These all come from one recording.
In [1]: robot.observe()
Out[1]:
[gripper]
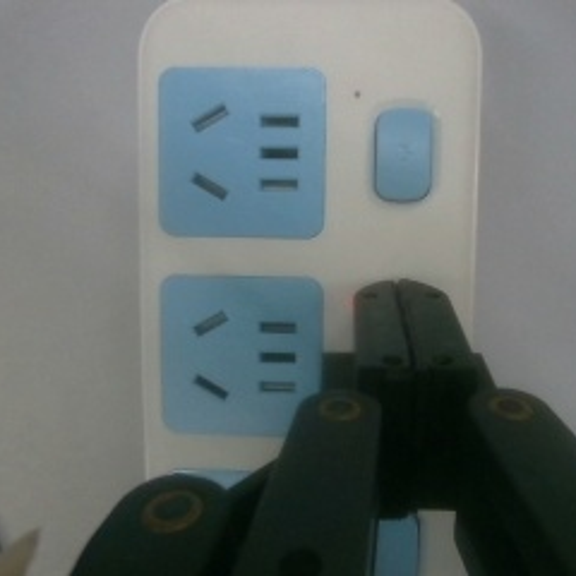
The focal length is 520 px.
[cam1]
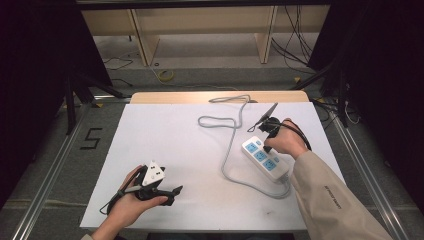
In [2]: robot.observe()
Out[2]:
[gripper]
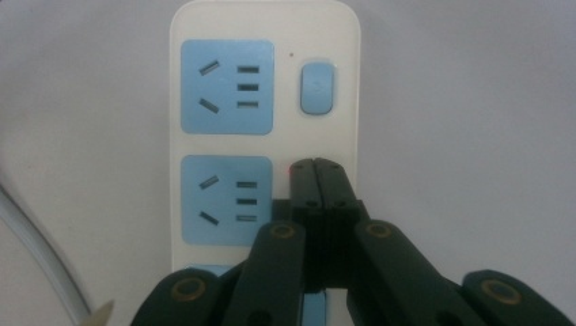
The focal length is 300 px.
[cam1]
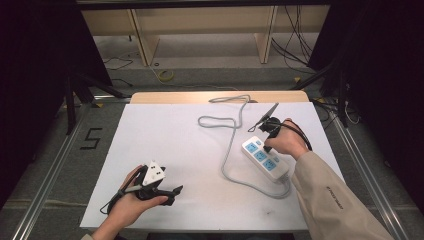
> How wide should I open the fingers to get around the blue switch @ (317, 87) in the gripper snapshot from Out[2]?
1.2 centimeters or so.
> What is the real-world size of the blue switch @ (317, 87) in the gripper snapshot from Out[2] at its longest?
close to 1.9 centimeters
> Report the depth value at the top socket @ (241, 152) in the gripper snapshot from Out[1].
Depth: 10.6 centimeters.
